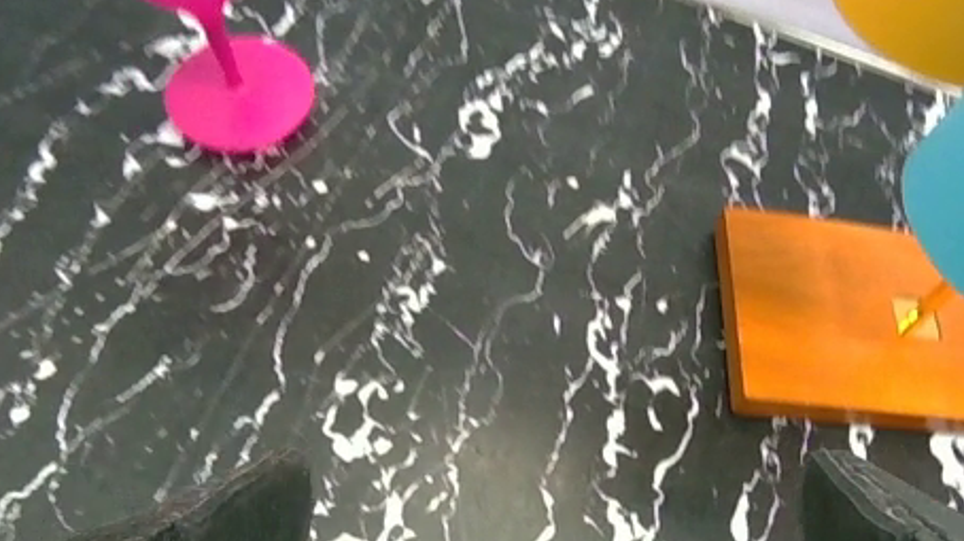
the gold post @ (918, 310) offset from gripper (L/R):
18.3 cm right
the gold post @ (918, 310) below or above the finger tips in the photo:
above
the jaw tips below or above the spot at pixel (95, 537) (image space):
above
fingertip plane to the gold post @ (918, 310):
22.5 cm
